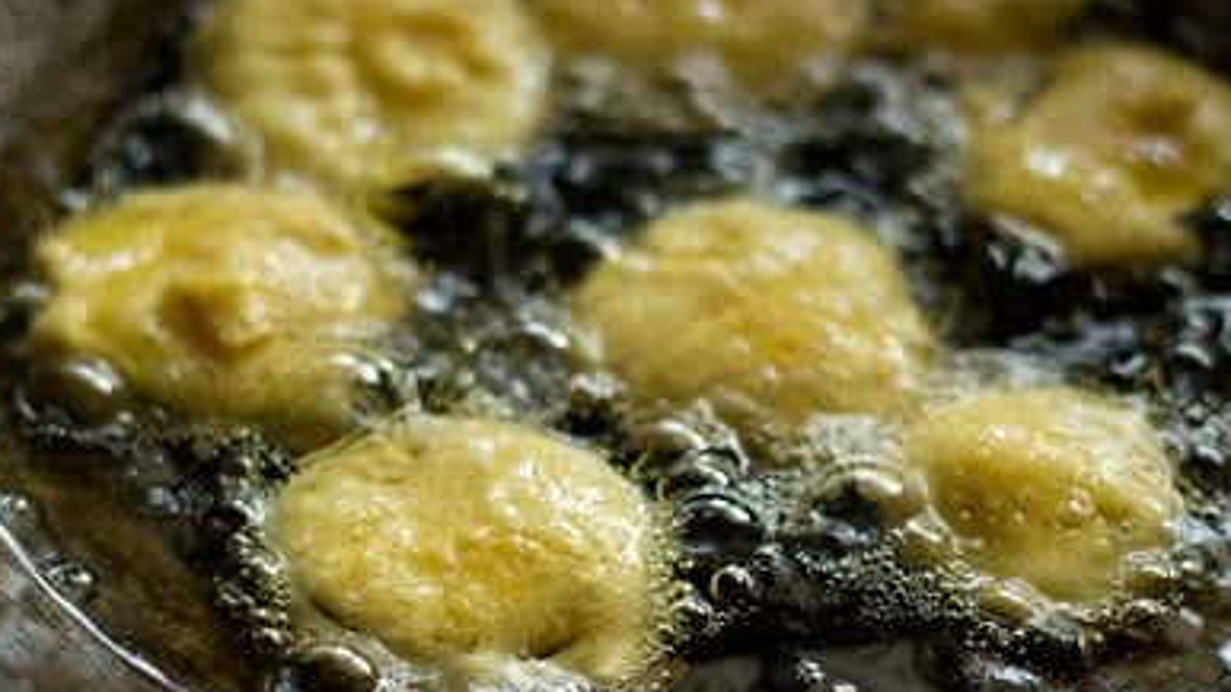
### What is the true 3D distance from point column 231, row 173 to the batter-coated fritter at column 479, row 546? A rough figure will do. Answer in a sentence.
Measured in 3D, the distance from point column 231, row 173 to the batter-coated fritter at column 479, row 546 is 9 cm.

### What depth does the camera see the batter-coated fritter at column 479, row 546 at? A rough figure will do. Answer in a sentence.
The depth at the batter-coated fritter at column 479, row 546 is 47 cm.

### depth from camera for point column 205, row 320
A rough figure will do. Answer in a sentence.
From where the picture was taken, point column 205, row 320 is about 50 cm away.

### If I'm looking through this camera, how far away is point column 231, row 173? A rough figure will do. Tell me briefly.
Point column 231, row 173 is at a depth of 53 cm.

